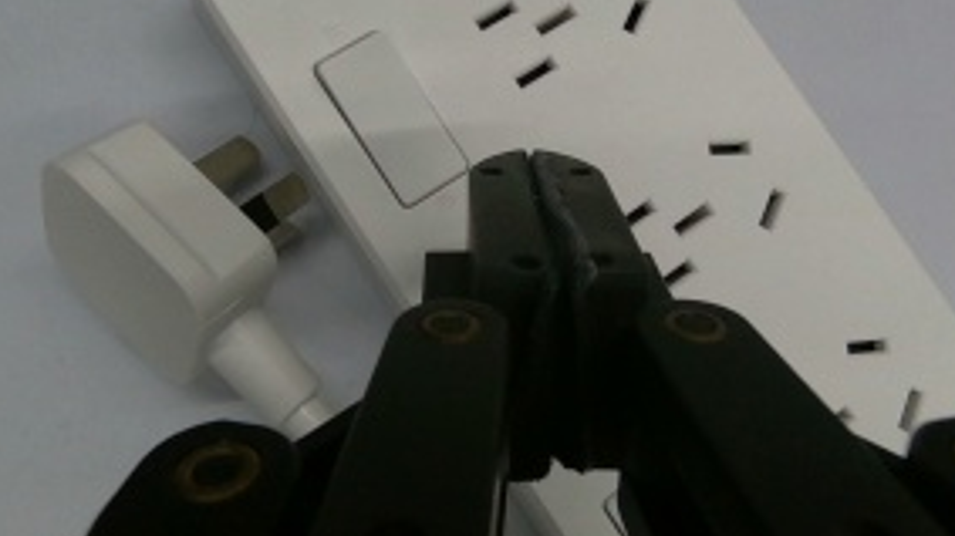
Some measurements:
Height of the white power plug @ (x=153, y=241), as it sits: 3.8 centimetres
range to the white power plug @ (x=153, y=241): 10.5 centimetres
